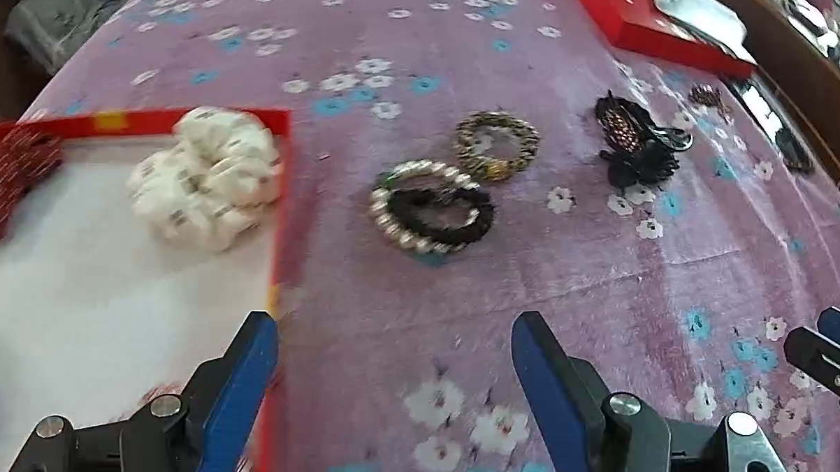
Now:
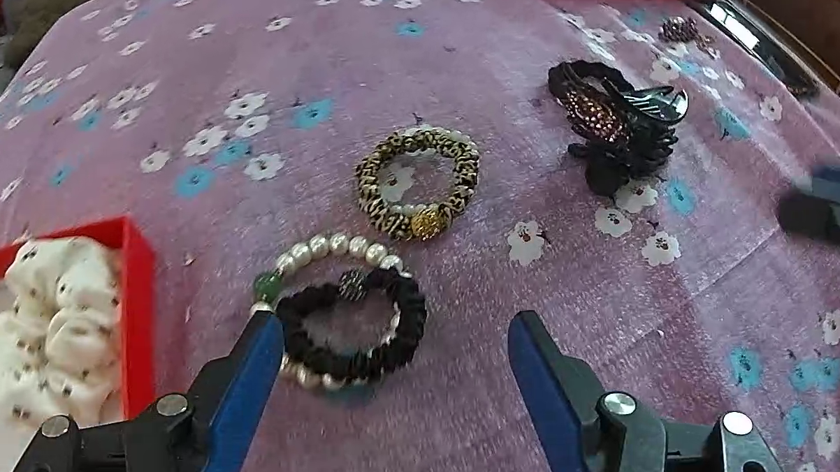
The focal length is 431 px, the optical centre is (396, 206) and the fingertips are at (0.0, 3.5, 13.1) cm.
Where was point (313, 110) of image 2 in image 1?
[425, 83]
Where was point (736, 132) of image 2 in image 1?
[726, 175]
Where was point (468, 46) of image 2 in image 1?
[542, 68]
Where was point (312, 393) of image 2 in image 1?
[406, 253]
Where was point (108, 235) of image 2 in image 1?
[272, 119]
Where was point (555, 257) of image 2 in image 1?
[577, 214]
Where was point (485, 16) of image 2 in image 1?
[558, 49]
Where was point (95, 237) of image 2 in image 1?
[261, 117]
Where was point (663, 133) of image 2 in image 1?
[669, 159]
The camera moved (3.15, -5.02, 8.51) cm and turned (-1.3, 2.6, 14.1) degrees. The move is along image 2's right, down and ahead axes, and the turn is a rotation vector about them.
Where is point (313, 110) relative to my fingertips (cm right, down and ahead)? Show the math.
Match in image 1: (425, 83)
Lens distortion: small
With the camera's turn undone = (425, 83) rotated by (1.3, -2.6, -14.1) degrees = (374, 72)
Shift in x = 374 − 313 = 61 px
Pixels from centre = 374 − 396 = -22 px
Depth = (focal length × move right − pixels from centre × move ahead) ÷ shift = (431 × 3.15 − (-22) × 8.51) ÷ 61 = (1357.65 − (-187.22)) ÷ 61 = 1544.87 ÷ 61 = 25.3 cm
Right of the camera ≈ -5.1 cm
Down from the camera ≈ -5.9 cm
Offset = (right, down, depth) − fingertips = (-5.1, -5.9, 25.3) − (0.0, 3.5, 13.1) = (-5.1, -9.4, 12.2) cm
If I closed now, would that point be between the fingertips? no
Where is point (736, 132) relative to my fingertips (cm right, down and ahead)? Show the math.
Match in image 1: (726, 175)
Lens distortion: too large to triangulate
Depth by eye ≈ 20.9 cm
Right of the camera ≈ 21.8 cm
Down from the camera ≈ -4.8 cm
Offset = (right, down, depth) − fingertips = (21.8, -4.8, 20.9) − (0.0, 3.5, 13.1) = (21.8, -8.3, 7.8) cm
If I closed now, would that point be between the fingertips? no
